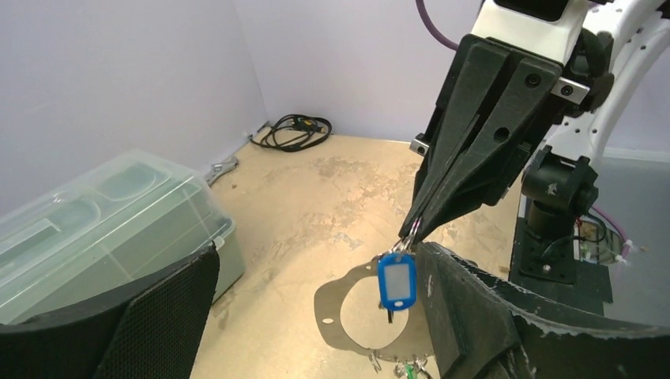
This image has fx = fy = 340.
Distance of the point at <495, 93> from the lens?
8in.
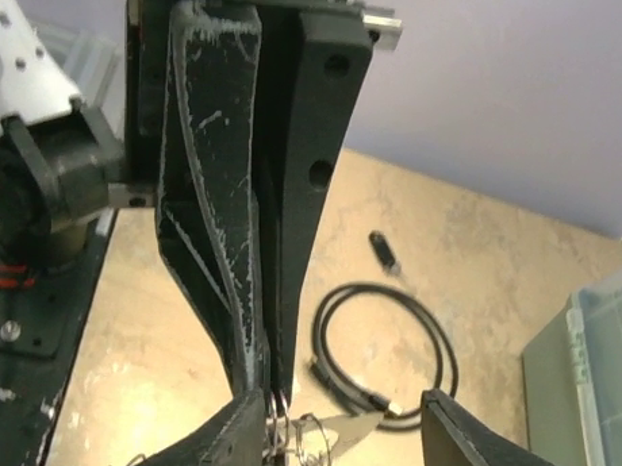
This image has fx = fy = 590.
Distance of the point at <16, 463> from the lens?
16in.
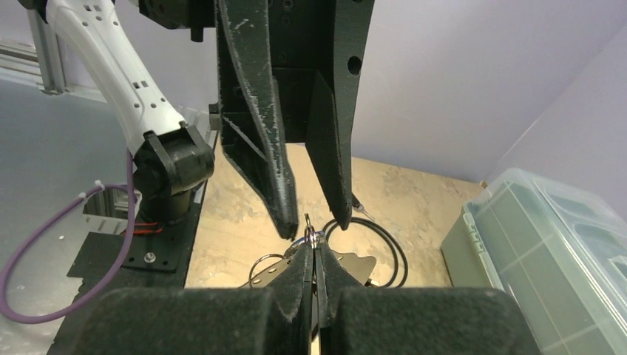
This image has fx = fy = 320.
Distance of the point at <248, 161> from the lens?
7in.
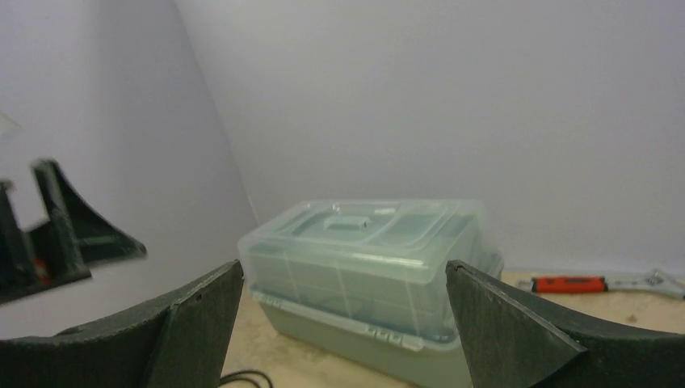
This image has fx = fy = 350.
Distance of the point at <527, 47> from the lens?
21in.
